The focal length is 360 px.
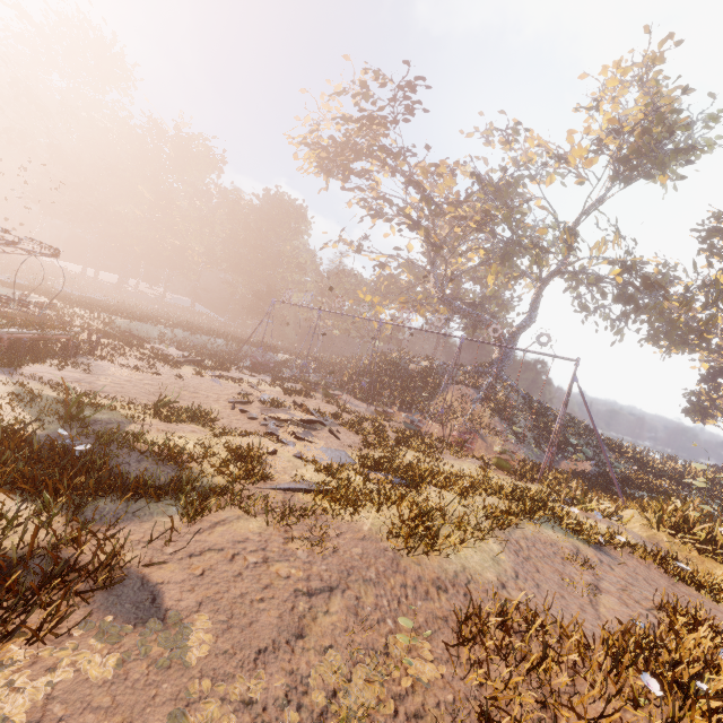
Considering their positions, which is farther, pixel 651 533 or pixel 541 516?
pixel 651 533

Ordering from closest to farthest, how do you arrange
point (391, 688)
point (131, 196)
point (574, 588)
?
point (391, 688) < point (574, 588) < point (131, 196)

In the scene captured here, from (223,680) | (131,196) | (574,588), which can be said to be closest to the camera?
(223,680)

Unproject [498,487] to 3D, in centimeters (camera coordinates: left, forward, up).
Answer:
(-426, 1123, -391)

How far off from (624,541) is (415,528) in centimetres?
654

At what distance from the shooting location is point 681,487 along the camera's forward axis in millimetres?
25391

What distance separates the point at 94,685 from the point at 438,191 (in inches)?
1383

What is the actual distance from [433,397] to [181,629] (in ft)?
87.1

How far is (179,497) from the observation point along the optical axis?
6.39 meters

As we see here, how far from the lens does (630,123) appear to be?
3319 centimetres

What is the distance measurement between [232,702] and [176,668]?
607mm

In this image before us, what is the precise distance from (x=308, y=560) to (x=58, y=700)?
3.21 metres

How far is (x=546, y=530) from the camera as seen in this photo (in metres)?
9.38

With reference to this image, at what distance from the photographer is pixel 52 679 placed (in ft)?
9.83

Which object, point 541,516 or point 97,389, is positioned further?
point 97,389

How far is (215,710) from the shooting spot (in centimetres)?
318

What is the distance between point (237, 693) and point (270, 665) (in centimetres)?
44

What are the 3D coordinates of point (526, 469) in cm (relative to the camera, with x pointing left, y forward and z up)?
(-795, 1738, -519)

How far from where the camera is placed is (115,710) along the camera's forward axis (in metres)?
2.92

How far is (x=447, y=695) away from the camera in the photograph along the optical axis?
436 cm

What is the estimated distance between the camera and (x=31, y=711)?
2760mm

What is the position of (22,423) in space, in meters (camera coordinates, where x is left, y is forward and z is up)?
(6.60, 7.02, -1.20)

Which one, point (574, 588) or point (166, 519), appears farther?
point (574, 588)
